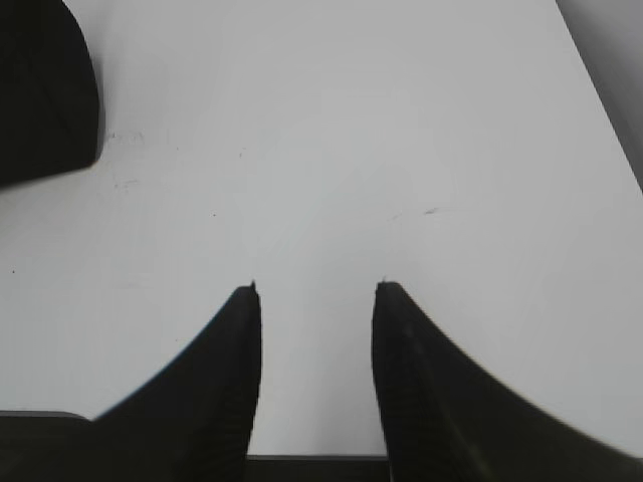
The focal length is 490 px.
(1) Tell me how to nudge the arm so it's aiming right at the black bag at [47, 82]. In mm, please. Number only. Positive means left and down.
Solution: [192, -16]
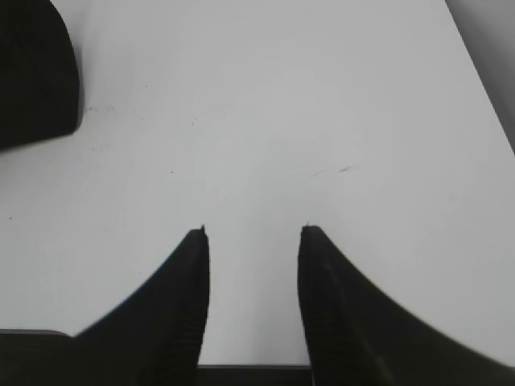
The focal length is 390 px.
(2) Tell me how to nudge the arm so it's aiming right at the black bag at [38, 64]. In mm, please. Number only. Count left and down as positive.
Solution: [191, -18]
